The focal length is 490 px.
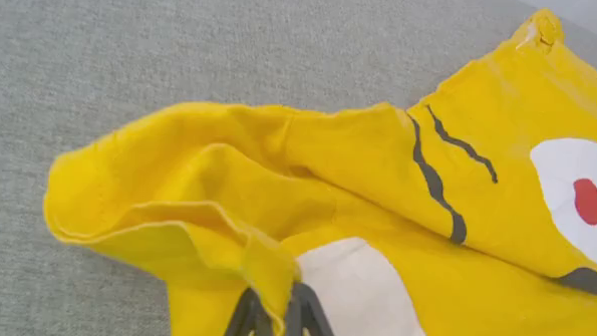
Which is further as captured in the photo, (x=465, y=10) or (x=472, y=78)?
(x=465, y=10)

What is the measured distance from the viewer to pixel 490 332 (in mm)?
179

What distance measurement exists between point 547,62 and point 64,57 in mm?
268

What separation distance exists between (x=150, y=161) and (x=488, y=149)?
0.514 feet

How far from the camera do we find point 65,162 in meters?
0.141

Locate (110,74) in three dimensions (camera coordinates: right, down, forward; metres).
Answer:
(-0.071, -0.035, 0.191)

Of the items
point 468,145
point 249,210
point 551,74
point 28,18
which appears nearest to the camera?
point 249,210

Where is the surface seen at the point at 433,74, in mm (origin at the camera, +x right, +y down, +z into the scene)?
(73, -50, 278)

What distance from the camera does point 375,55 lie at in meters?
0.269

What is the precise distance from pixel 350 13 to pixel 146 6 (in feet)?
0.379

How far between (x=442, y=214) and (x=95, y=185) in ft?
0.410

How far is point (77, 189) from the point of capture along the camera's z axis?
0.138 m

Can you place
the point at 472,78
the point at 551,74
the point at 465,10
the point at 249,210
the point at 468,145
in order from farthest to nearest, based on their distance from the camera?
the point at 465,10
the point at 551,74
the point at 472,78
the point at 468,145
the point at 249,210

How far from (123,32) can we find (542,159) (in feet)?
0.656

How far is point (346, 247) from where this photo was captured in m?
0.172

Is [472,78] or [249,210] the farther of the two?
[472,78]

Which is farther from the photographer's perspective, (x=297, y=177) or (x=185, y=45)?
(x=185, y=45)

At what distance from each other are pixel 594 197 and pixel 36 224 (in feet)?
0.796

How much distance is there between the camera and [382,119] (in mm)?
190

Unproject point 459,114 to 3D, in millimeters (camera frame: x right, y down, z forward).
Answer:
(76, -25, 242)

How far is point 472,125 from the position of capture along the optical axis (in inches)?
9.46

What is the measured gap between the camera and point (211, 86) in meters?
0.206

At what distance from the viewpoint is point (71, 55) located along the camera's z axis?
19.1cm
